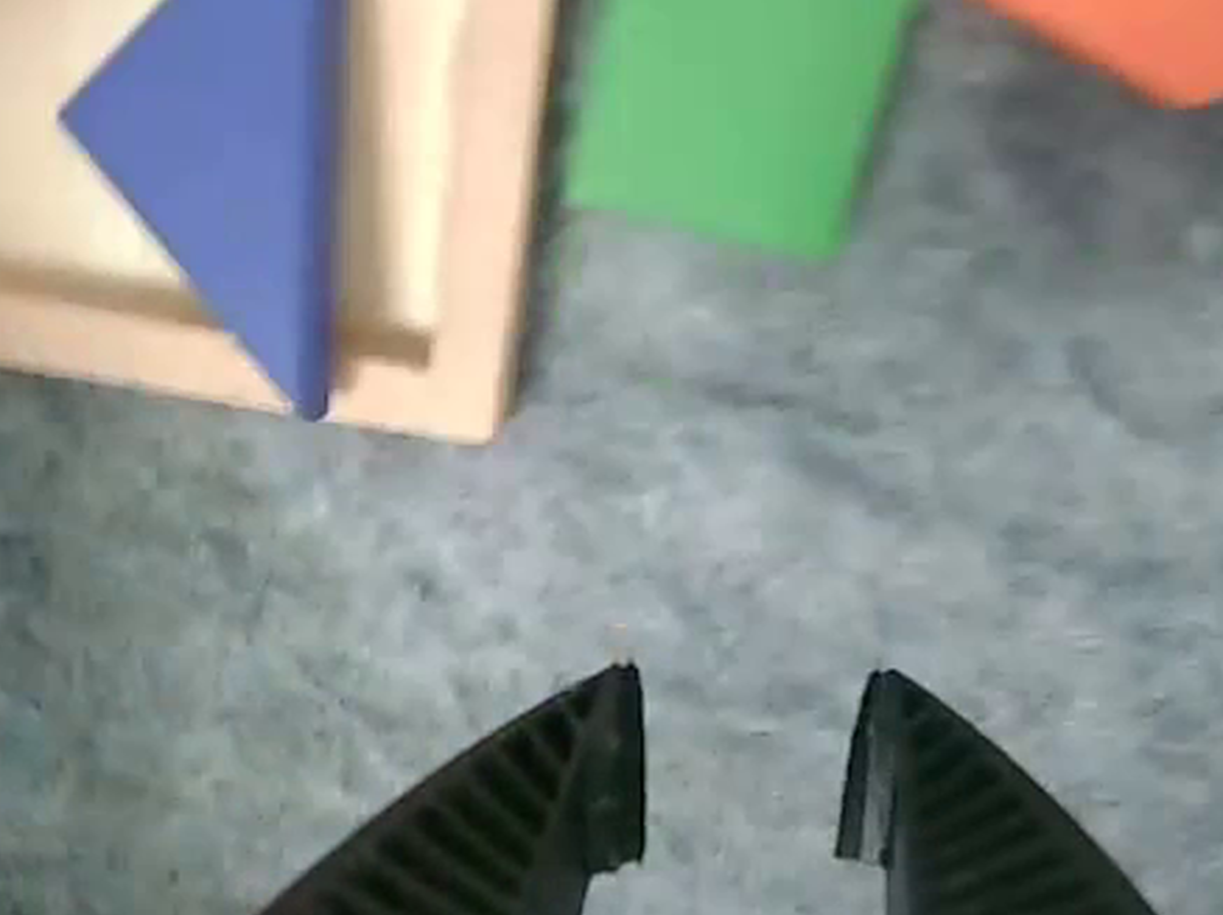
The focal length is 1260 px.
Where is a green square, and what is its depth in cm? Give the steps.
Pixel: (751, 43)
Opposite edges: (597, 45), (875, 123)
Size in pixels = √((875 - 597)² + (123 - 45)²) = 289 px
True size ≈ 3.5 cm
Depth = focal length × true size / size in pixels = 1260 × 3.5 / 289 = 15.3 cm
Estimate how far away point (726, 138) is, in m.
0.157
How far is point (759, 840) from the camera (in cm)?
21.7
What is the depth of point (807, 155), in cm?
15.7
